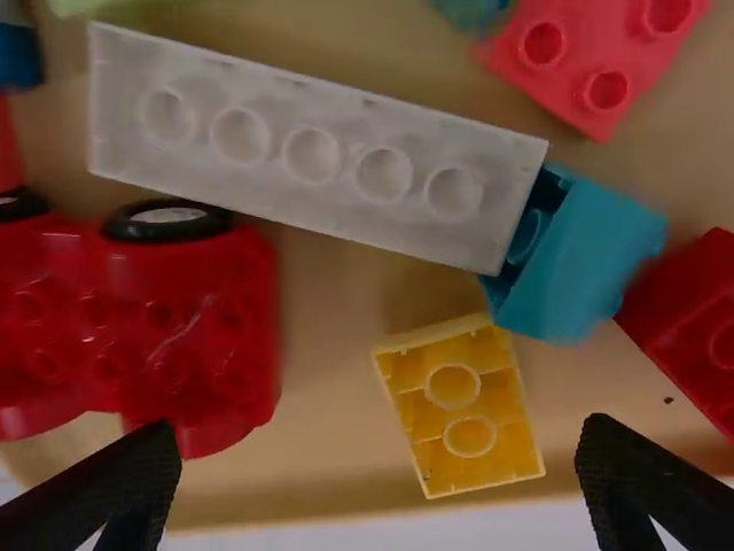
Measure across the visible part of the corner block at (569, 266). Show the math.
Actual size ≈ 3.2 cm
Endpoints: (529, 336), (612, 191)
Size in pixels = √((612 - 529)² + (336 - 191)²) = 167 px
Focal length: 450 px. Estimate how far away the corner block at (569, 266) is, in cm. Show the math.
Distance = focal length · actual size / size in pixels = 450 · 3.2 / 167 = 8.6 cm
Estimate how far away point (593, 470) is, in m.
0.09
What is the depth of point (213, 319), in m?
0.11
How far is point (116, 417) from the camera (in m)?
0.15
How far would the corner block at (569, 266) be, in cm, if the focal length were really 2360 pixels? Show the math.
Distance = focal length · actual size / size in pixels = 2360 · 3.2 / 167 = 45.2 cm
